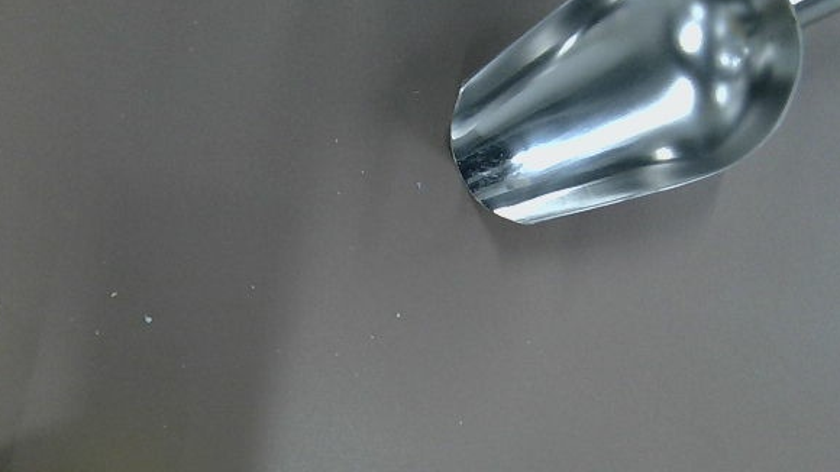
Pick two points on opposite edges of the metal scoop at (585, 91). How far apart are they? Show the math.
Real size ≈ 15.0 cm
Opposite edges: (450, 126), (801, 36)
Apparent size = √((801 - 450)² + (126 - 36)²) = 362 px
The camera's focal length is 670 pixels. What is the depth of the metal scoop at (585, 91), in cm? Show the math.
Distance = focal length × real size / apparent size = 670 × 15.0 / 362 = 27.8 cm
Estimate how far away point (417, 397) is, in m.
0.331
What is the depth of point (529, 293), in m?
0.329
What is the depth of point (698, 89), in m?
0.299
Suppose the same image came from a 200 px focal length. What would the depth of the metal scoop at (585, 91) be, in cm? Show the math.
Distance = focal length × real size / apparent size = 200 × 15.0 / 362 = 8.3 cm
